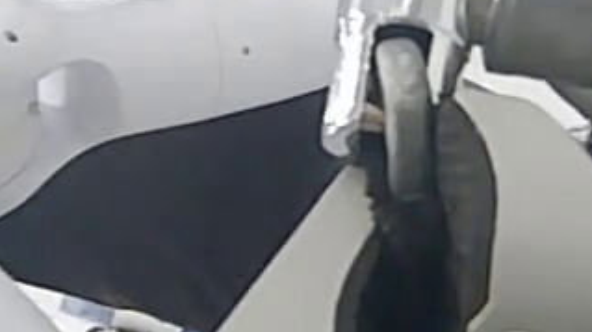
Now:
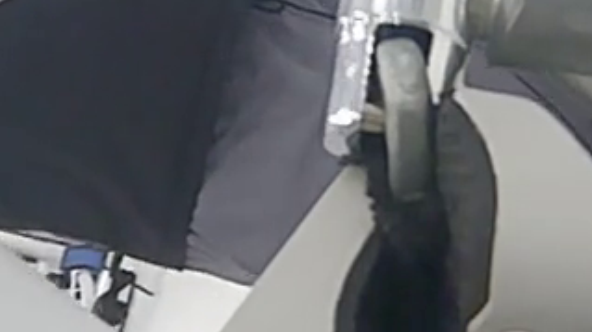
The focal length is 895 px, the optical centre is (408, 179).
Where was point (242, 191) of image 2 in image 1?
hidden
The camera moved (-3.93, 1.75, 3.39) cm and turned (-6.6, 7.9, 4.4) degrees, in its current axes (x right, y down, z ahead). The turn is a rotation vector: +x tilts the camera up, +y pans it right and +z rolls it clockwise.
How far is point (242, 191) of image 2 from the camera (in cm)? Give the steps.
In image 1: hidden, so can't triangulate
Estimated depth ~ 84.1 cm
